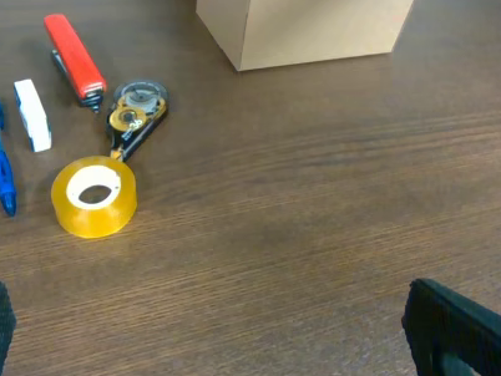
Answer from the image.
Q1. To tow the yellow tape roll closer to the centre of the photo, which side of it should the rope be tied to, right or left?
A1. Right

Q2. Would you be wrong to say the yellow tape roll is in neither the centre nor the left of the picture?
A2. Yes

